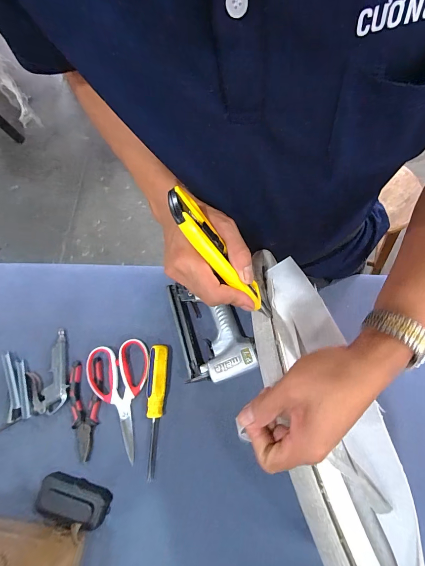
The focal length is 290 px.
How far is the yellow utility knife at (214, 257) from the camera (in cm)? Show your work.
Edge pixels: (171, 188), (268, 316)
Physical span across the view ≈ 15.3 cm
Span in the image = √((268 - 171)² + (316 - 188)²) = 161 px
Distance = focal length × physical span / span in the image = 290 × 15.3 / 161 = 27.6 cm
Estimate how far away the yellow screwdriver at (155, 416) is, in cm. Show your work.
Edge pixels: (160, 344), (151, 481)
Physical span across the view ≈ 22.0 cm
Span in the image = √((160 - 151)² + (481 - 344)²) = 137 px
Distance = focal length × physical span / span in the image = 290 × 22.0 / 137 = 46.6 cm
